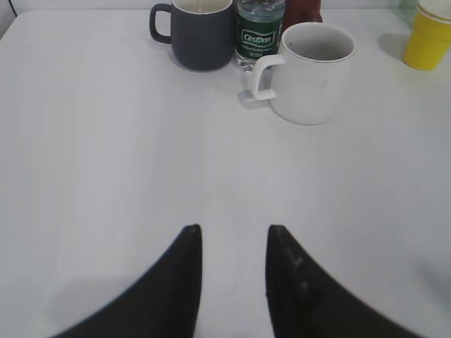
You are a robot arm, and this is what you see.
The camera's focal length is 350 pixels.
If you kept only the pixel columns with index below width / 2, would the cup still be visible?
No

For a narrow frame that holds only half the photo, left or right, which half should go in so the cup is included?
Right

